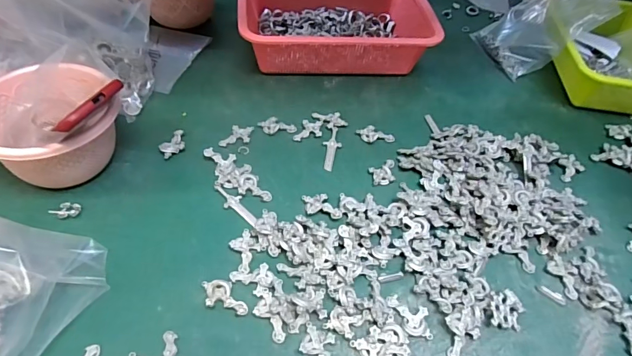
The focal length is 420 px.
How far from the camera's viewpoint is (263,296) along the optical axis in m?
0.40

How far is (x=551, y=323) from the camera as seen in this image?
1.369 ft

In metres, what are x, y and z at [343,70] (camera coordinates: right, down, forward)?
(0.043, -0.172, 0.669)

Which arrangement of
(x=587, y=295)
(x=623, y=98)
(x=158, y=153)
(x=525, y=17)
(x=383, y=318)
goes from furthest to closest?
(x=525, y=17) → (x=623, y=98) → (x=158, y=153) → (x=587, y=295) → (x=383, y=318)

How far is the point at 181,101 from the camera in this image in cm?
59.4

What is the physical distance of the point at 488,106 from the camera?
25.79 inches

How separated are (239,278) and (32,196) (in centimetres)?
25.7

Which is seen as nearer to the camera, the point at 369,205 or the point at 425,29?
the point at 369,205

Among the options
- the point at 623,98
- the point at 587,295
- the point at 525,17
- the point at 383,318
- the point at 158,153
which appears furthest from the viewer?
the point at 525,17

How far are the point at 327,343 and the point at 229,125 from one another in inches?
12.30

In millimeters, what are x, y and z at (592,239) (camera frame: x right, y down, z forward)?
(318, 71, 494)

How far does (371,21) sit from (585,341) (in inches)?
22.85

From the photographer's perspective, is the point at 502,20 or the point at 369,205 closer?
the point at 369,205

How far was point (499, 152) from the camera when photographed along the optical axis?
1.857 ft

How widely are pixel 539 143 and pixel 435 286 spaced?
0.954ft

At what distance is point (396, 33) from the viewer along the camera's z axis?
2.506 ft

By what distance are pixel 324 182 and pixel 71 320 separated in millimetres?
302

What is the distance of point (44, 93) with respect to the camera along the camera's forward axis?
0.47m

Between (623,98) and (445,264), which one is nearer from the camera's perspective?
(445,264)

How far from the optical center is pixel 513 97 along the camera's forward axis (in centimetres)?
68.3

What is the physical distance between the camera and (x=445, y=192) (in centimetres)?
51.3

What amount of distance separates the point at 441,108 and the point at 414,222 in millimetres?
247

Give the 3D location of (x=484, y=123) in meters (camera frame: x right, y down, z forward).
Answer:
(0.247, -0.080, 0.626)
